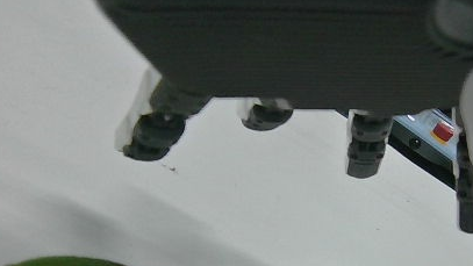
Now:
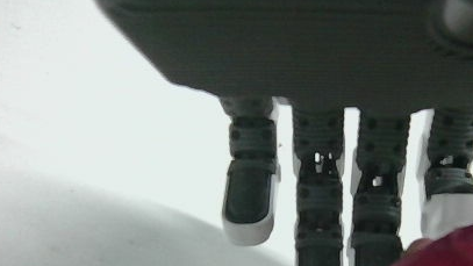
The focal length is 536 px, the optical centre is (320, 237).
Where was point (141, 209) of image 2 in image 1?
out of view
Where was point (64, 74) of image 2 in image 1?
out of view
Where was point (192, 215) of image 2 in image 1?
[50, 243]
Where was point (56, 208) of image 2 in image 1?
out of view
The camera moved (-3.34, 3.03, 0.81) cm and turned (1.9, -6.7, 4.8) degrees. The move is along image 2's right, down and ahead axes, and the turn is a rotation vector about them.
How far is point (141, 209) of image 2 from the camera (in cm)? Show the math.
Same point in image 1: out of view, so can't triangulate
Depth by eye ≈ 23.4 cm
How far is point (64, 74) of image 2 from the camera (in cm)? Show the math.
Same point in image 1: out of view, so can't triangulate
Depth by eye ≈ 29.6 cm
